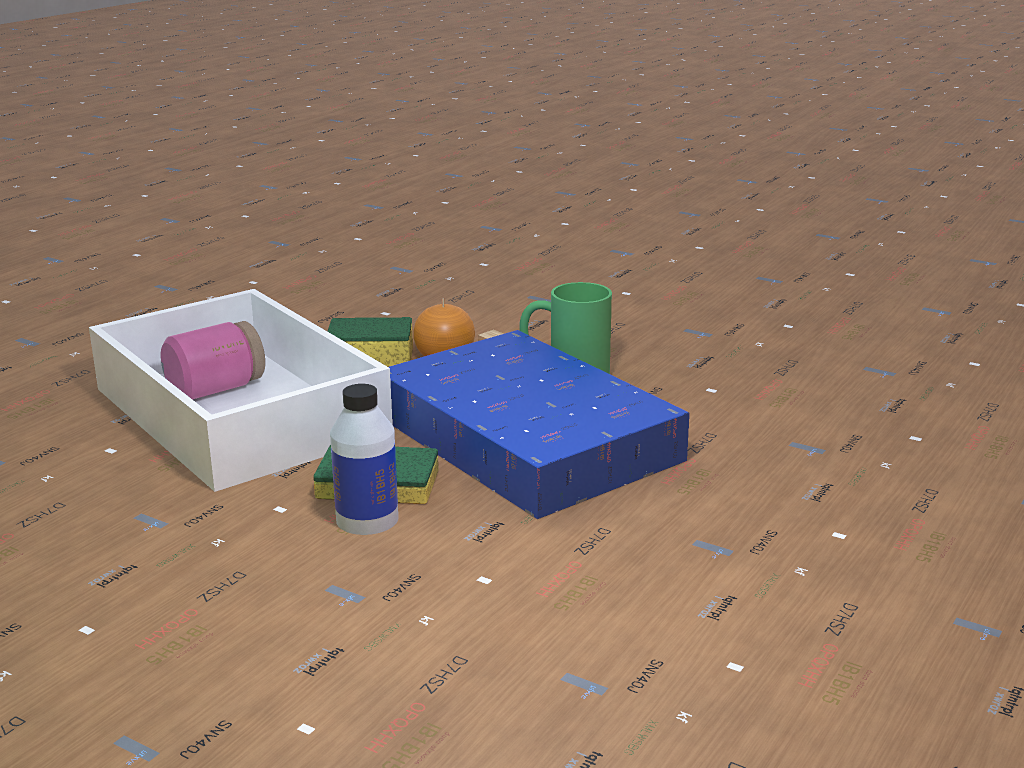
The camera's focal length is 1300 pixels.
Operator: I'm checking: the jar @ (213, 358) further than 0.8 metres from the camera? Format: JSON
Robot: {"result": true}
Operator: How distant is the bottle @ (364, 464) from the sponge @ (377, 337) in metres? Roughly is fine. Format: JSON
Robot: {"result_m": 0.4}
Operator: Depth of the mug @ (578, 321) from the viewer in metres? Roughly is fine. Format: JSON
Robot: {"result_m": 1.4}
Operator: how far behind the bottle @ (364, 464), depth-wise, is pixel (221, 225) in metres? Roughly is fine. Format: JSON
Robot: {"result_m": 0.9}
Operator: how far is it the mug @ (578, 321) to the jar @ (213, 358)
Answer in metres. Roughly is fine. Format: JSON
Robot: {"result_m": 0.4}
